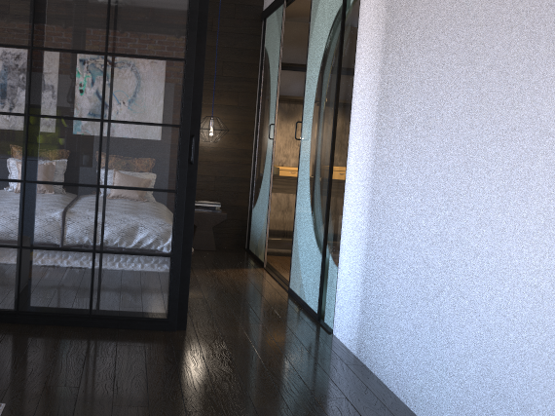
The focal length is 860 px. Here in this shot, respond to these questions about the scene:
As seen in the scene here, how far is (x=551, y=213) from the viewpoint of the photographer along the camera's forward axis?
107 inches

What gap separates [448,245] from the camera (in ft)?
11.6

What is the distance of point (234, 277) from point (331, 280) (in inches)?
72.9

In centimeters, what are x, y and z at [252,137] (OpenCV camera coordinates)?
(-27, -75, 924)

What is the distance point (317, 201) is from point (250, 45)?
12.1 feet

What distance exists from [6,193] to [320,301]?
2121mm

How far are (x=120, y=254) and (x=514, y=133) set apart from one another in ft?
8.56

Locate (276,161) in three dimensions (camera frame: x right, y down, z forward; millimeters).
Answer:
(-19, -501, 9283)

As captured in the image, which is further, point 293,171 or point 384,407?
point 293,171

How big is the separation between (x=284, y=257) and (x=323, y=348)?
3.92 m

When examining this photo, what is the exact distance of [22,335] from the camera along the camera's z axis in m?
4.57

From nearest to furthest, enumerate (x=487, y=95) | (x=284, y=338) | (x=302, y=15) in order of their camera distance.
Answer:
(x=487, y=95) < (x=284, y=338) < (x=302, y=15)

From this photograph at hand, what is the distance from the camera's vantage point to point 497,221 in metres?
3.11

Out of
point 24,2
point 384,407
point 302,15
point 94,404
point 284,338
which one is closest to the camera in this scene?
point 94,404

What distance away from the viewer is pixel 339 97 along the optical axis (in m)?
5.64

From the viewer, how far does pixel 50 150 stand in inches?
189

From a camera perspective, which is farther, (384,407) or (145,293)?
(145,293)

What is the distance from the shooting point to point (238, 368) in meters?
4.29

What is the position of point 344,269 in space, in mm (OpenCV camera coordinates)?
(392, 363, 5152)

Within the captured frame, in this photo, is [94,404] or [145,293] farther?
[145,293]

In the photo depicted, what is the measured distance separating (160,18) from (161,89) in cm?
40

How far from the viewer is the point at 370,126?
479cm

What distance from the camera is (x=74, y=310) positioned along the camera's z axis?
4898 mm
